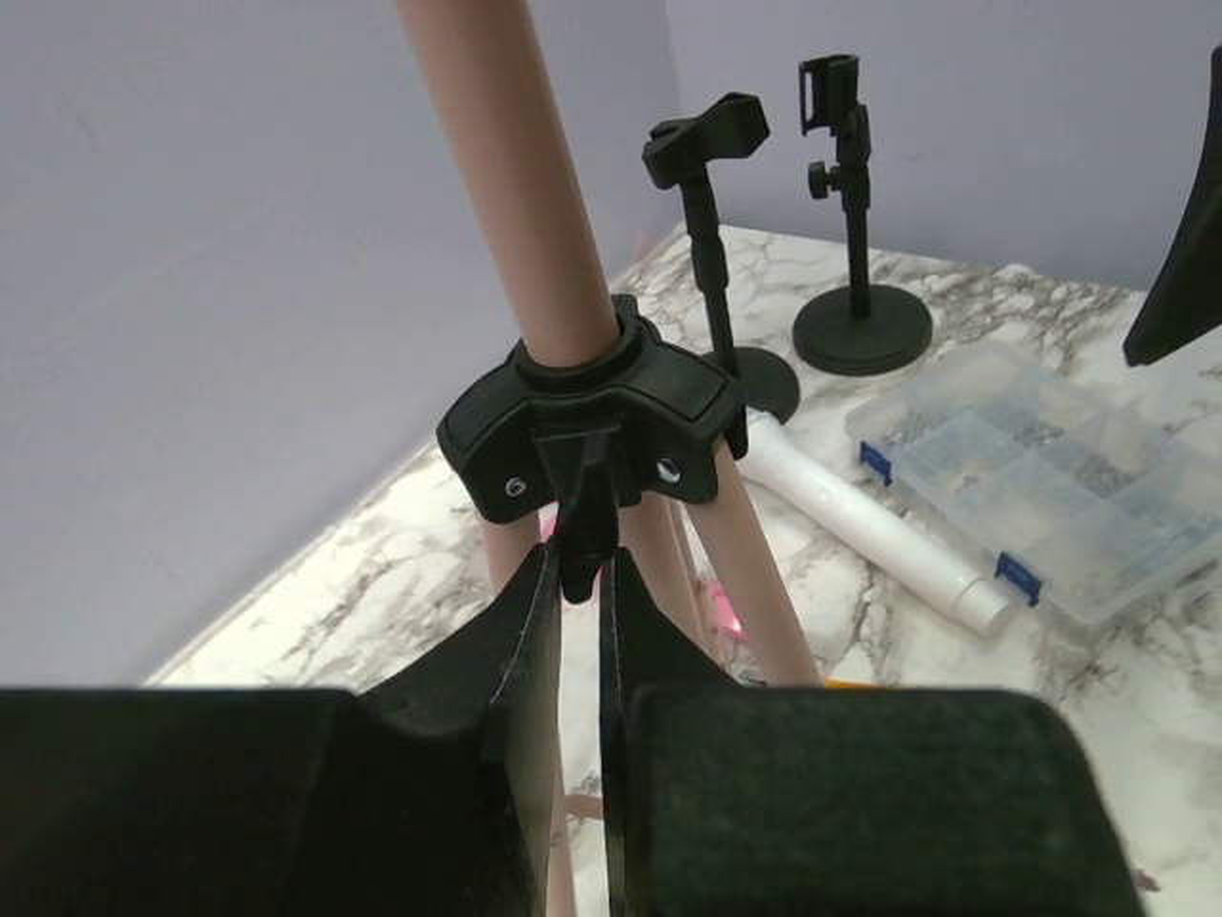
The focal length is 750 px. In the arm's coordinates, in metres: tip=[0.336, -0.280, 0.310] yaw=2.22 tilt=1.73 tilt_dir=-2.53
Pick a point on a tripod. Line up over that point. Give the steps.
Tripod: at (587, 362)
Going straight down, the gripper lands at: (583, 562)
Gap right in the image: about 0.007 m
Gap up in the image: about 0.027 m
Image right, in the arm's axes = (cos(yaw), sin(yaw)) = (cos(2.22), sin(2.22)) = (-0.605, 0.797)
Image up, in the arm's axes = (-sin(yaw), cos(yaw)) = (-0.797, -0.605)
Move = gap right * image right + gap up * image up = 0.007 * (-0.605, 0.797) + 0.027 * (-0.797, -0.605) = (-0.026, -0.011) m
Target = tip + move = (0.336, -0.280) + (-0.026, -0.011) = (0.310, -0.291) m
Length of the move = sqrt((-0.026)^2 + (-0.011)^2) = 0.028 m
Lined up before the move (within 0.02 m)? 0.028 >= 0.02, so no
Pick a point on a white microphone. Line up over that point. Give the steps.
White microphone: at (774, 463)
Going straight down, the gripper lands at: (583, 562)
Gap right in the image: about 0.067 m
Gap up in the image: about 0.289 m
Image right, in the arm's axes = (cos(yaw), sin(yaw)) = (cos(2.22), sin(2.22)) = (-0.605, 0.797)
Image up, in the arm's axes = (-sin(yaw), cos(yaw)) = (-0.797, -0.605)
Move = gap right * image right + gap up * image up = 0.067 * (-0.605, 0.797) + 0.289 * (-0.797, -0.605) = (-0.271, -0.121) m
Target = tip + move = (0.336, -0.280) + (-0.271, -0.121) = (0.065, -0.401) m
Length of the move = sqrt((-0.271)^2 + (-0.121)^2) = 0.297 m
Lined up before the move (within 0.02 m)? 0.297 >= 0.02, so no
